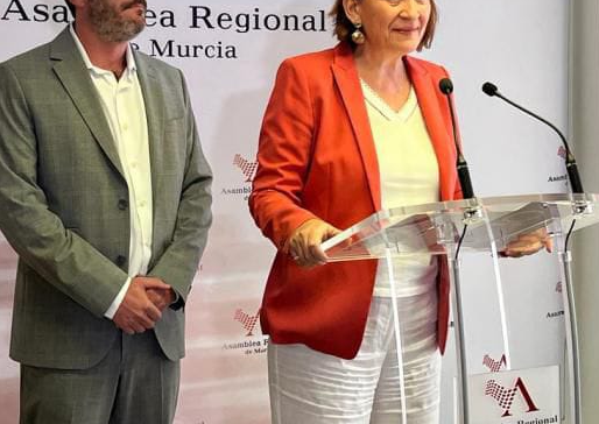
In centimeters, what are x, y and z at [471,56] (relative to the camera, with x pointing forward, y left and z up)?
(335, -62, 57)

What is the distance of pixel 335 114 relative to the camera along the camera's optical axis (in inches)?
79.8

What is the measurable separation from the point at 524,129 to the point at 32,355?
209 centimetres

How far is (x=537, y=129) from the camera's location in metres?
3.50

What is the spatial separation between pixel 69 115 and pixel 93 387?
64 cm

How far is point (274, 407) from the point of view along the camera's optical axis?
2.11 m

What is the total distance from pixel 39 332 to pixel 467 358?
1072 millimetres

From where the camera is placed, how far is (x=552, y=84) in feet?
11.5

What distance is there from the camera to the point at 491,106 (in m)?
3.41

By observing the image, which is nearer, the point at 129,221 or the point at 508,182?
the point at 129,221

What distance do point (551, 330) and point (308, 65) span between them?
0.80m

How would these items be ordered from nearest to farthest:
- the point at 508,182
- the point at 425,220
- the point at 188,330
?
the point at 425,220
the point at 188,330
the point at 508,182

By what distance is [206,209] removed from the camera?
2318 millimetres

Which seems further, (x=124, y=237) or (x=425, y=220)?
(x=124, y=237)

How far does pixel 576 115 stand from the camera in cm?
357

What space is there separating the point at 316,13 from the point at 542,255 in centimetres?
156

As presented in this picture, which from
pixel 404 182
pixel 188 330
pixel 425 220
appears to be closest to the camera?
pixel 425 220

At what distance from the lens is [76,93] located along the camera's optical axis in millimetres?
2164

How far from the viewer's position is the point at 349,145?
2.00 meters

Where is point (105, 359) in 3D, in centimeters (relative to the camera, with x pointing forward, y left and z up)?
(217, 46, -35)

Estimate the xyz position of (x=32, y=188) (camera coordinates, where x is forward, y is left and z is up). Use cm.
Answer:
(208, 61, 5)

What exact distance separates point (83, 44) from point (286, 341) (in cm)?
91
